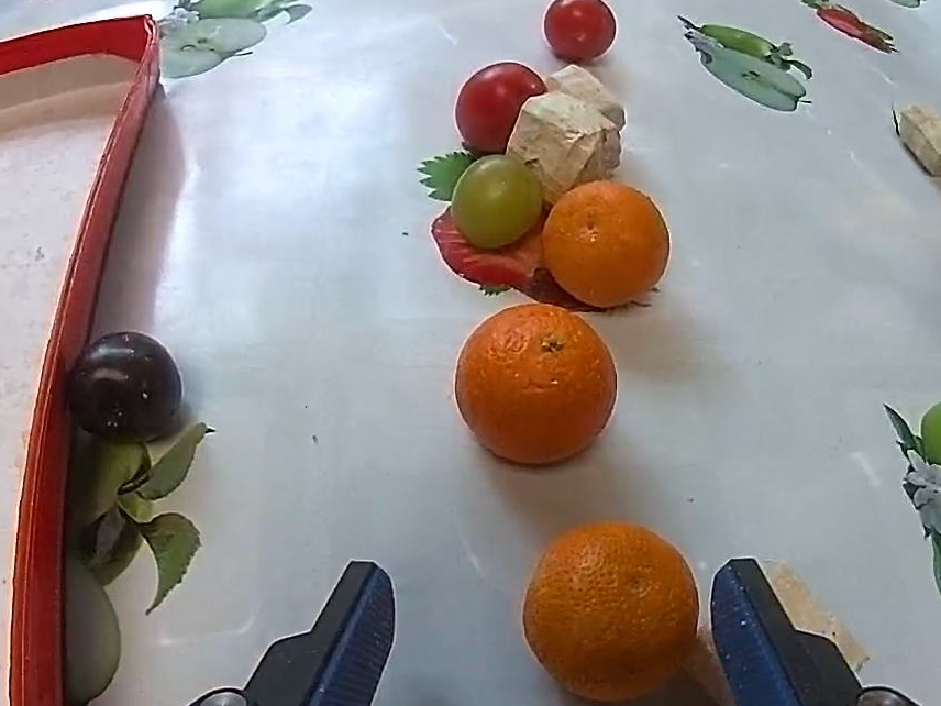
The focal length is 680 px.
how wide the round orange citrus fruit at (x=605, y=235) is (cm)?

Just about 3.4cm.

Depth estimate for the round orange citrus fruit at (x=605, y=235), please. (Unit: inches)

6.9in from the camera.

